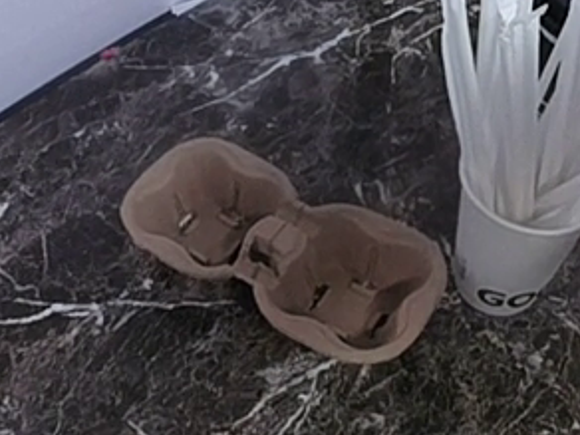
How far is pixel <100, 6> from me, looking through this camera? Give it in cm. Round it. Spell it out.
Sixty-two centimetres
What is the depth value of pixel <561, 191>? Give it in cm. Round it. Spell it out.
Thirty-six centimetres
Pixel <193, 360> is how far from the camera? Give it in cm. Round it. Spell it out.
Forty-three centimetres
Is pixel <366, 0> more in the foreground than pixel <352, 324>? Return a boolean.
False
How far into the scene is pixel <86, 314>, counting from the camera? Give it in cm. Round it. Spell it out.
Forty-five centimetres
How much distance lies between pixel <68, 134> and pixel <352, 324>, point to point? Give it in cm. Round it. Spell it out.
Twenty-nine centimetres
